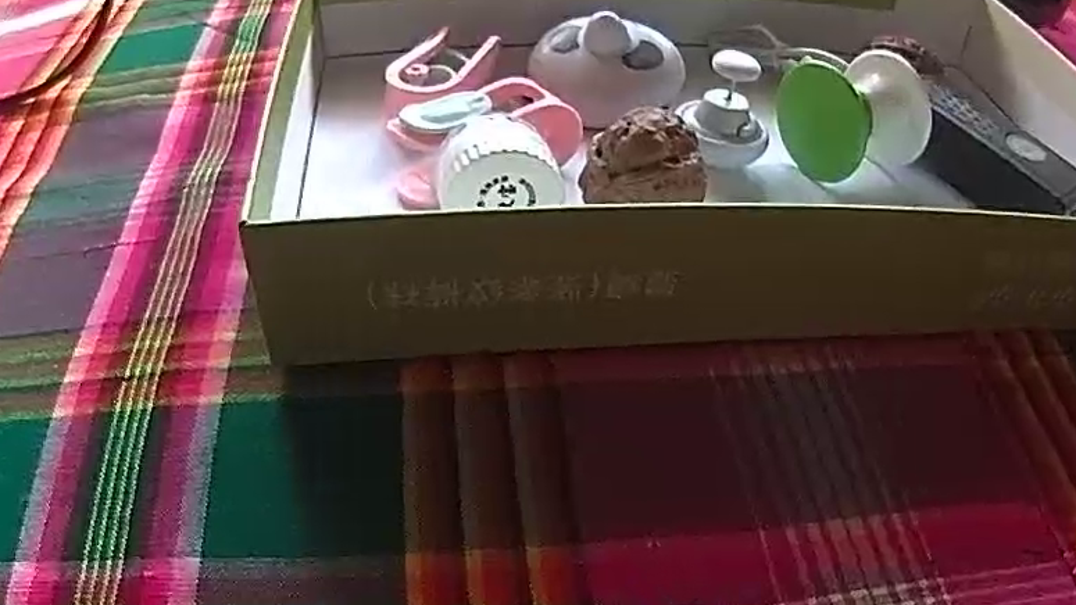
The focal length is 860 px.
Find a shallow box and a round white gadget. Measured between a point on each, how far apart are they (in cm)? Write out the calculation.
Shallow box: pixel (783, 257), depth ≈ 15.6 cm
Round white gadget: pixel (497, 163), depth ≈ 17.3 cm
Offset across the image ≈ 5.9 cm
Depth offset = 17.3 − 15.6 = 1.7 cm
Straight-line distance = √(offset across the image² + depth offset²) = √(5.9² + 1.7²) = 6.1 cm
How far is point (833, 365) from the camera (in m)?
0.173
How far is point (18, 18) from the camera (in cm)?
31.7
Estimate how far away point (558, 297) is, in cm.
16.0
